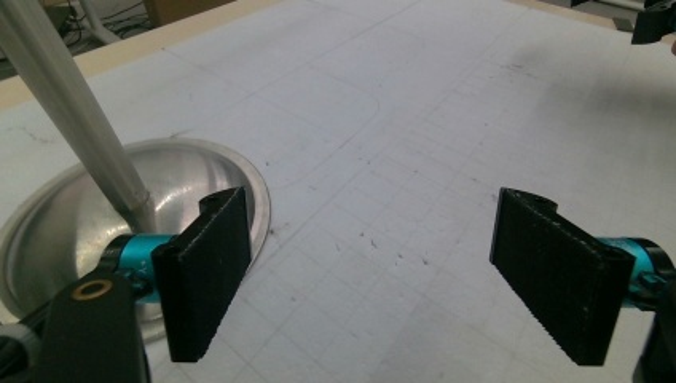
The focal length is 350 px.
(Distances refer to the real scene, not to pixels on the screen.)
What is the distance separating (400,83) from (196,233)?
284mm

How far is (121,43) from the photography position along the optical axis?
350 millimetres

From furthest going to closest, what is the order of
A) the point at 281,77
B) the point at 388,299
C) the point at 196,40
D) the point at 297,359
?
the point at 196,40, the point at 281,77, the point at 388,299, the point at 297,359

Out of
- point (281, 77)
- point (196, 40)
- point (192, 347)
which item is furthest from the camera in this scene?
point (196, 40)

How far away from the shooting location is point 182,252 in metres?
0.07

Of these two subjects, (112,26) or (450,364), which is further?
(112,26)

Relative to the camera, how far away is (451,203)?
22.5 centimetres

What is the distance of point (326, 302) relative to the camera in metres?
0.18

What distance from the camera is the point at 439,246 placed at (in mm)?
202

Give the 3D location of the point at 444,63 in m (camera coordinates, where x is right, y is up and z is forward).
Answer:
(0.108, 0.132, 0.354)

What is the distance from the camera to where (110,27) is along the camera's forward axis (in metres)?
1.74

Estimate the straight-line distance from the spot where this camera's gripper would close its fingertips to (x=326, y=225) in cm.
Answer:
9.7

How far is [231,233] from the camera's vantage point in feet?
0.30

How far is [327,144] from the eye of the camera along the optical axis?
0.26 metres

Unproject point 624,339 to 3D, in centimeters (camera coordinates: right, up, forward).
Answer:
(14.2, -7.3, 17.0)

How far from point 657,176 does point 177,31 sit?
1.511ft

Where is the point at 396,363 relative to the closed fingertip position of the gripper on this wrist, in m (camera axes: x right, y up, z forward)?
(0.017, -0.071, 0.044)

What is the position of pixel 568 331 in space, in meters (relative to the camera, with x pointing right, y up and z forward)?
(0.049, -0.029, 0.072)

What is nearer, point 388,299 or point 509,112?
point 388,299

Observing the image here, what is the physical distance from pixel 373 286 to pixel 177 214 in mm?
121

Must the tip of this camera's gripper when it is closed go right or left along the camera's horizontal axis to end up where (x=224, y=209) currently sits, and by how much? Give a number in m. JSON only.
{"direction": "left", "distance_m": 0.038}

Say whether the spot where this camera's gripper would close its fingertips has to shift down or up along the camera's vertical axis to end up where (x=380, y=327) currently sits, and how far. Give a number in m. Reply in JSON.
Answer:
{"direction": "down", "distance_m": 0.059}

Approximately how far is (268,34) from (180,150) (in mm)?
205

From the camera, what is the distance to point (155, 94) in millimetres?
292

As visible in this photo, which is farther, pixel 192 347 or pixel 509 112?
pixel 509 112

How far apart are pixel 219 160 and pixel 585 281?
0.22m

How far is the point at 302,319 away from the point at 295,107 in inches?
7.08
